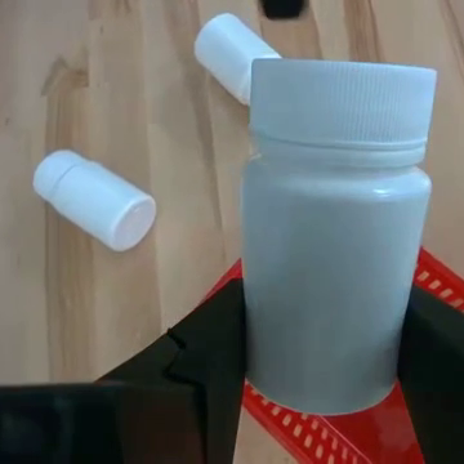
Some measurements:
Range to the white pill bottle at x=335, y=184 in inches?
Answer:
2.9 inches
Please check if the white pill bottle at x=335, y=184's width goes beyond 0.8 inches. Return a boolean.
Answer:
true
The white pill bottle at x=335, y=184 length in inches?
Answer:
2.7 inches
